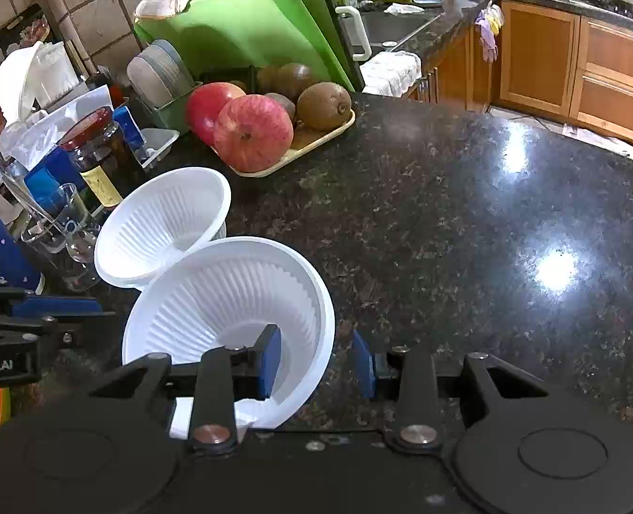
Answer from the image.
distance from camera to point 489,274?
231mm
Measure how far point 65,256 and point 178,275 are from each other.
207mm
Checking: how far is point 127,32 from my camera right now?
734mm
Estimate how far from the lens point 572,38 is.
1310mm
